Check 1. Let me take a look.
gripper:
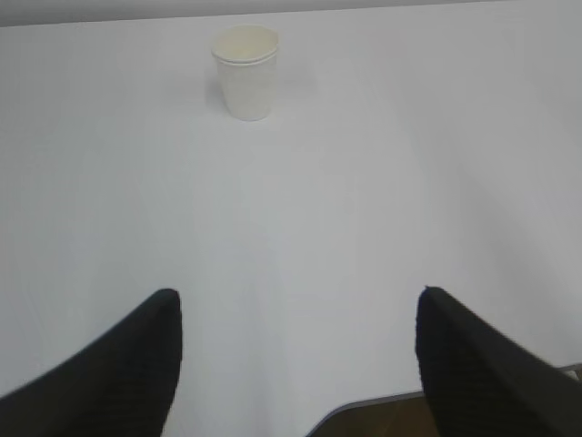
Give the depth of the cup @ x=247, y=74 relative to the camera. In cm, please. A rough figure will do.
about 47 cm
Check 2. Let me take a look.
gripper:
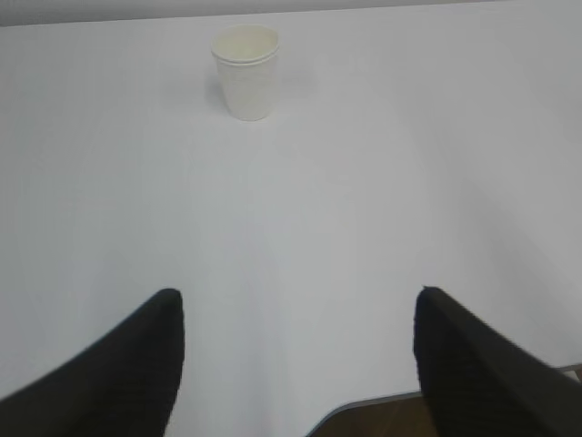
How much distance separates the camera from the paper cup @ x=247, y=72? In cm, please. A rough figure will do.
about 47 cm
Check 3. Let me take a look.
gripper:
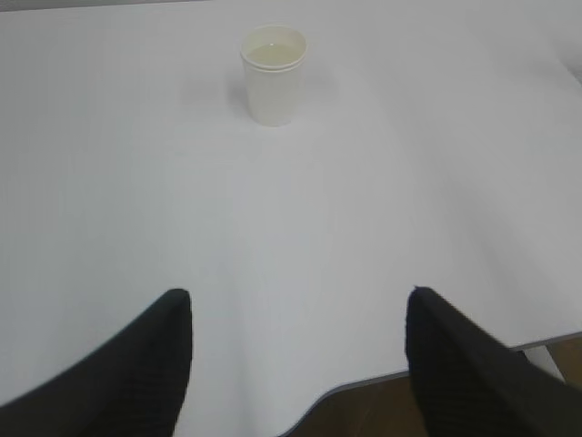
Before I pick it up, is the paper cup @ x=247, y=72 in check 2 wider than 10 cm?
no
